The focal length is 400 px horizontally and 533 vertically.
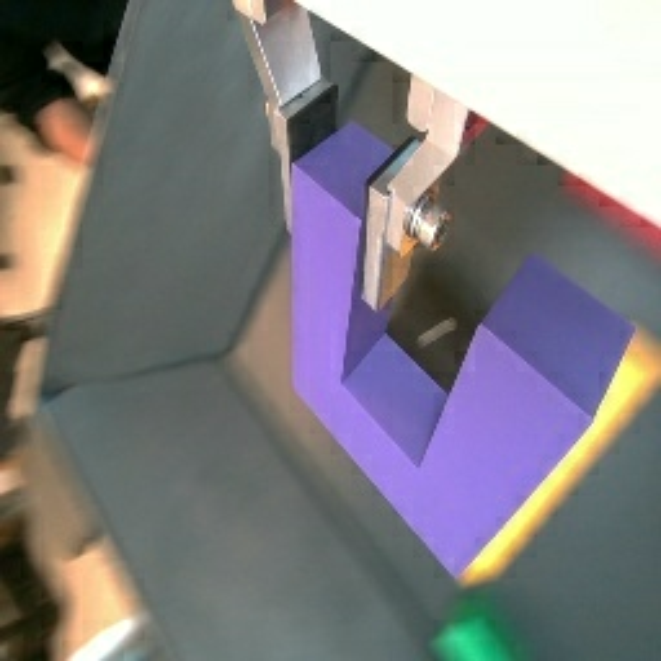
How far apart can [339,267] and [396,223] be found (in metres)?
0.030

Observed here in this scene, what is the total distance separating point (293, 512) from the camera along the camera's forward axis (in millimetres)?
468

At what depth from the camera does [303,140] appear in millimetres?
135

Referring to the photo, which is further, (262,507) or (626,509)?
(262,507)

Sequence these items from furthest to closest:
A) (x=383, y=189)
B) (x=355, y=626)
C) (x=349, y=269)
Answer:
(x=355, y=626) → (x=349, y=269) → (x=383, y=189)

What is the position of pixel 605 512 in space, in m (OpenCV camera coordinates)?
(0.247, 0.120, 0.349)

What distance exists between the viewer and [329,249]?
5.46 inches

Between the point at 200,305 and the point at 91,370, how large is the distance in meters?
0.142

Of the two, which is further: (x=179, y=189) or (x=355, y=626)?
(x=355, y=626)

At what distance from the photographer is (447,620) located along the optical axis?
1.376ft

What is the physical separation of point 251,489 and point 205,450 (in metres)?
0.069

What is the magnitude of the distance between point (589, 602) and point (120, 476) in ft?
1.618

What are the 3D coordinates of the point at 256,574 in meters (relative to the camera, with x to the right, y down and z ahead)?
(-0.073, 0.201, 0.439)

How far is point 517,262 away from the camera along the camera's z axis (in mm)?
371

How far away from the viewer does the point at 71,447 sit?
0.471 meters

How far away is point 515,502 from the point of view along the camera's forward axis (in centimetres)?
13.0

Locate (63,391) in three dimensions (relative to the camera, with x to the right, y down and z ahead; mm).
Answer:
(-319, 56, 490)

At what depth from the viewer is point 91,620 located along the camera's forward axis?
3.255 feet

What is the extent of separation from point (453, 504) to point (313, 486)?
0.350 meters

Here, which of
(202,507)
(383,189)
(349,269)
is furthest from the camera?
(202,507)

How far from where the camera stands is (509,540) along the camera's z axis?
13.92 inches

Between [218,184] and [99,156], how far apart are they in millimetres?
115

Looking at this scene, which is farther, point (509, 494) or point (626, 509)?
point (626, 509)
